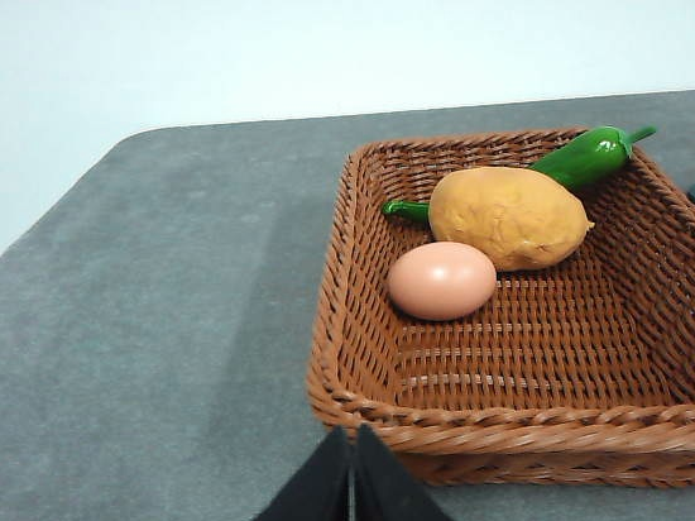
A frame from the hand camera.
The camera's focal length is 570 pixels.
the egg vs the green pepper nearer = egg
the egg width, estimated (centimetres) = 5.9
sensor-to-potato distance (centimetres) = 32.4
